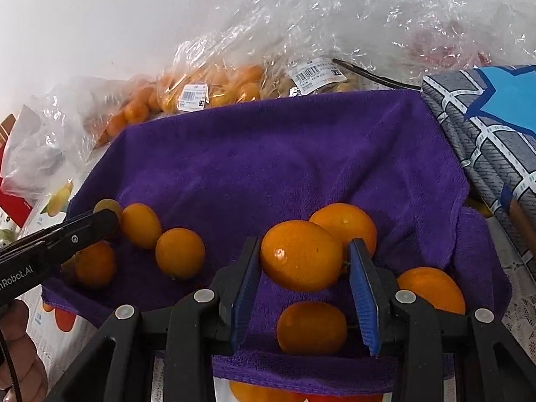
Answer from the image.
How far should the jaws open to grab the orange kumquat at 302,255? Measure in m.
around 0.034 m
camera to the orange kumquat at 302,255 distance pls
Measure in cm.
around 9.9 cm
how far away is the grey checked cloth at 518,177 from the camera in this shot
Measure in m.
around 0.119 m
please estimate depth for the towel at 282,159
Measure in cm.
around 22.4 cm
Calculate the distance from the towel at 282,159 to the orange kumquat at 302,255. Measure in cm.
around 13.4 cm
